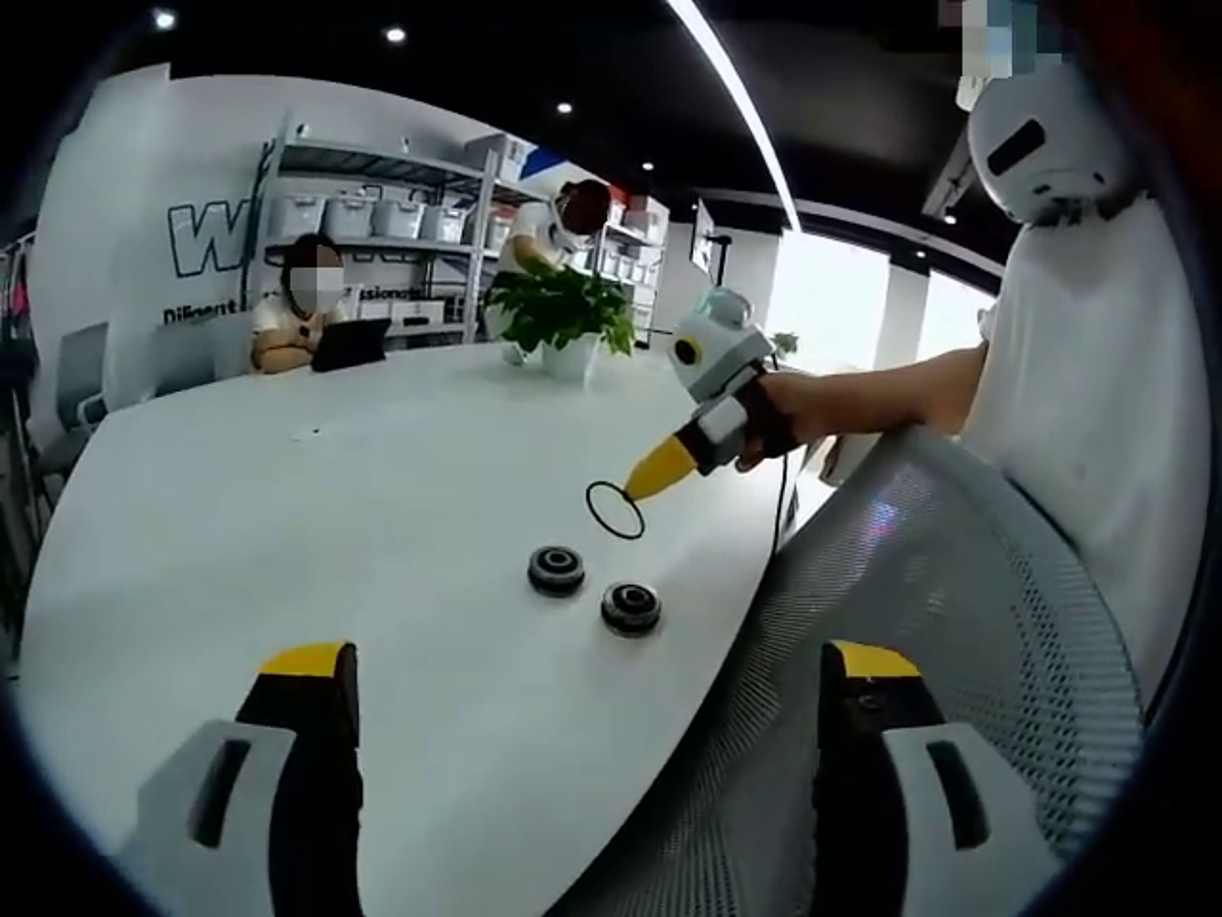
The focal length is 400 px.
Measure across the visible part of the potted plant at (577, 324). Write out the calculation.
Actual size ≈ 31.0 cm
Edge pixels: (503, 335), (626, 317)
Apparent size = √((626 - 503)² + (335 - 317)²) = 124 px
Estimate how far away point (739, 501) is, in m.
0.488
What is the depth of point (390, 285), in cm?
249.0
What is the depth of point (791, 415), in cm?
31.3
